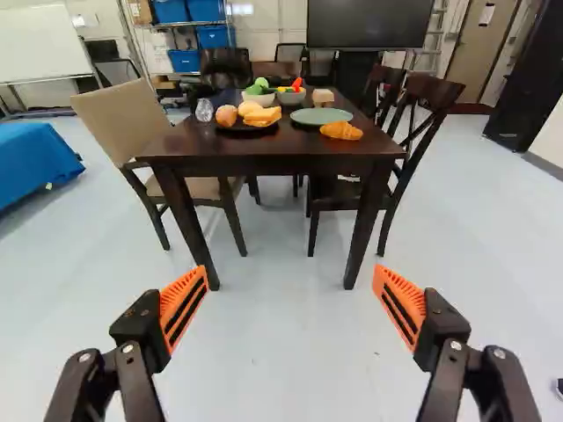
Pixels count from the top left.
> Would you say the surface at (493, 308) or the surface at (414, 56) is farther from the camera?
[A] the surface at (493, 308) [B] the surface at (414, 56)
B
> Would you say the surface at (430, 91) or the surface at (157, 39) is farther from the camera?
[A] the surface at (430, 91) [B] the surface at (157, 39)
B
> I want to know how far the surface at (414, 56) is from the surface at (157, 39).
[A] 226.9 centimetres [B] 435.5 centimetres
B
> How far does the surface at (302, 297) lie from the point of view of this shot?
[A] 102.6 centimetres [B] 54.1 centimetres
A
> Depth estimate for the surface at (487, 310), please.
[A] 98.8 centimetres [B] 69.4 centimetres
A
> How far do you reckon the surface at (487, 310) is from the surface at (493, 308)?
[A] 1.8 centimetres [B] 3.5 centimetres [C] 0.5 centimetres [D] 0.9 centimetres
B
